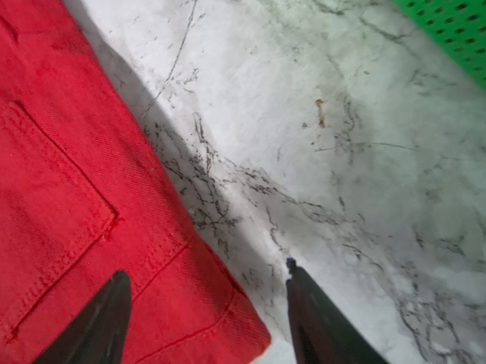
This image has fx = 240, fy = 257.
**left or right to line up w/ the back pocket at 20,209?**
left

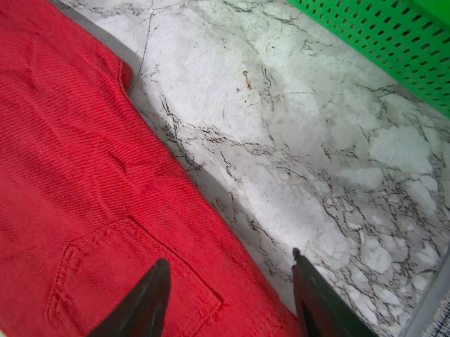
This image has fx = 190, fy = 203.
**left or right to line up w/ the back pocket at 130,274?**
left

